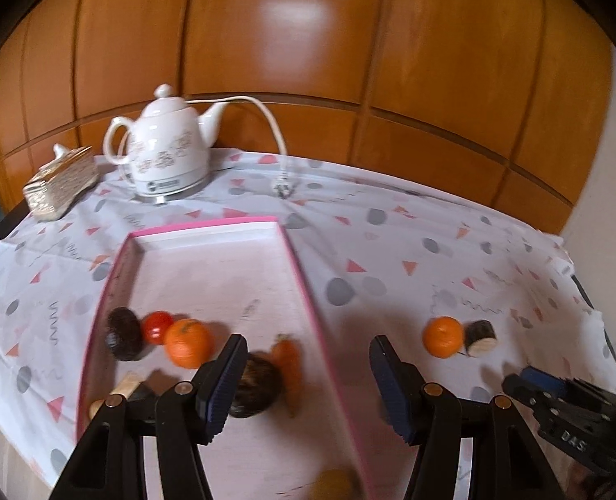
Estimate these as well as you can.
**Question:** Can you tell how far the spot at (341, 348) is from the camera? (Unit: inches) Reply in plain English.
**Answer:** Along the camera's viewing axis, the spot at (341, 348) is 7.9 in out.

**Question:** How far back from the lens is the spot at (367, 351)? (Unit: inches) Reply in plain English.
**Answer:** The estimated depth of the spot at (367, 351) from the camera is 7.9 in.

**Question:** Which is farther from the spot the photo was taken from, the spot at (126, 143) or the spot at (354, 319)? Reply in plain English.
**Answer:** Measured from the camera, the farther of the spot at (126, 143) and the spot at (354, 319) is the spot at (126, 143).

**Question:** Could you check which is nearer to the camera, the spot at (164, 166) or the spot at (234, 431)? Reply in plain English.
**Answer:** Between the spot at (234, 431) and the spot at (164, 166), the nearer to the camera turns out to be the spot at (234, 431).

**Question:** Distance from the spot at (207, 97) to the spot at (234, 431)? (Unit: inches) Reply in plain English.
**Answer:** The spot at (234, 431) and the spot at (207, 97) are 21.8 in apart.

